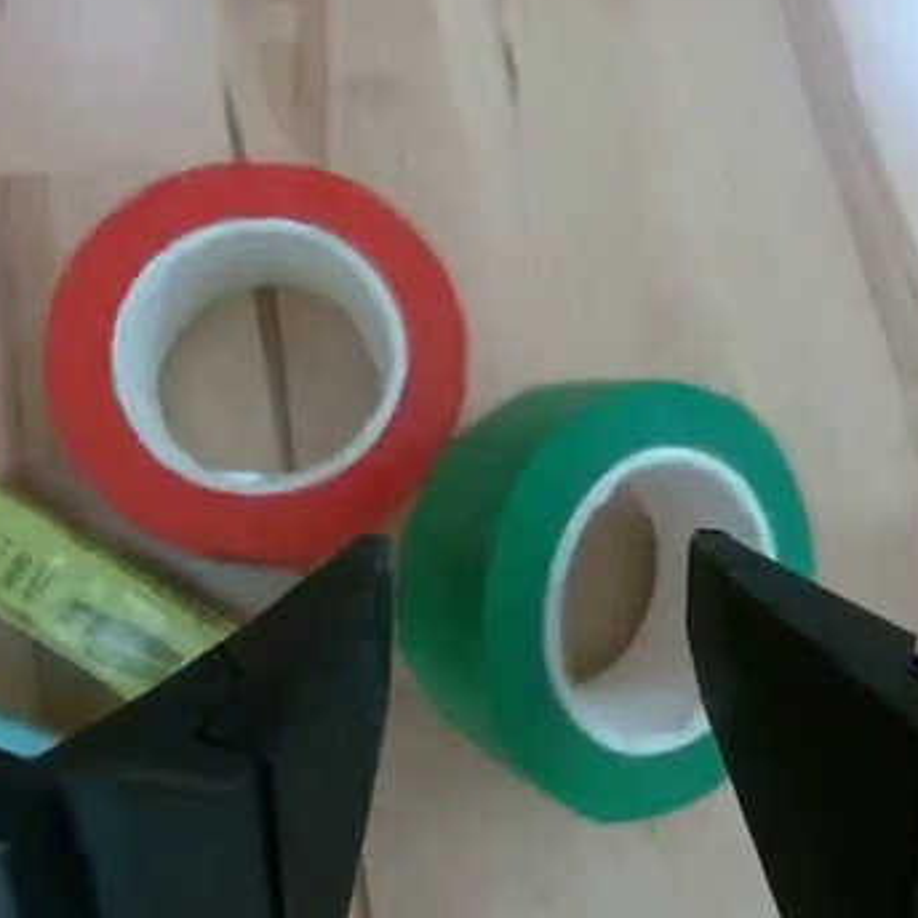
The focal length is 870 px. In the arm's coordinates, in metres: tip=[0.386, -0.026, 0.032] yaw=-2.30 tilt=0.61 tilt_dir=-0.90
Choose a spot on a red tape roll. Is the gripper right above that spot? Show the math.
Red tape roll: at (260, 358)
Going straight down, the gripper lands at: (545, 587)
Gap right in the picture ~ -0.044 m
Gap up in the picture ~ 0.041 m
Picture right, in the arm's axes = (cos(yaw), sin(yaw)) = (cos(-2.30), sin(-2.30)) = (-0.666, -0.746)
Picture up, in the arm's axes = (-sin(yaw), cos(yaw)) = (0.746, -0.666)
Move = gap right * picture right + gap up * picture up = -0.044 * (-0.666, -0.746) + 0.041 * (0.746, -0.666) = (0.060, 0.006) m
Goal = tip + move = (0.386, -0.026) + (0.060, 0.006) = (0.446, -0.020) m
Distance to move = sqrt(0.060**2 + 0.006**2) = 0.060 m
Lined up (within 0.02 m)? 0.060 >= 0.02, so no
